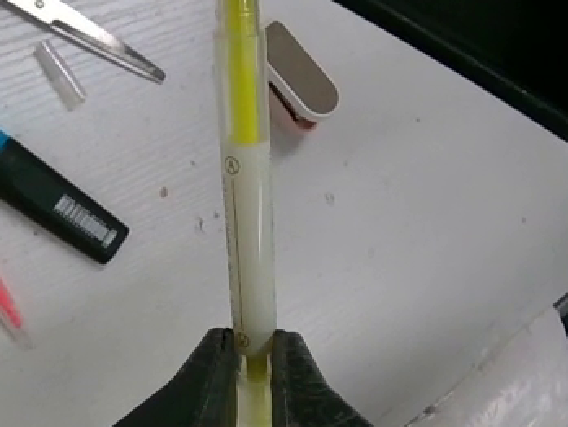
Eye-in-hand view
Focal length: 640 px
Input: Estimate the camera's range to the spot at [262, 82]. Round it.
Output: 13 centimetres
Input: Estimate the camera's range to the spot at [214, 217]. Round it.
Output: 36 centimetres
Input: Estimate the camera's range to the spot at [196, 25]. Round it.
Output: 37 centimetres
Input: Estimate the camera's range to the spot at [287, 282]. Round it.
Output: 38 centimetres
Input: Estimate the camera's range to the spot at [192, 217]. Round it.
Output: 36 centimetres
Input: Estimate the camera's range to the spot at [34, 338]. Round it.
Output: 31 centimetres
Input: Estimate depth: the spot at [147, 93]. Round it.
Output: 35 centimetres
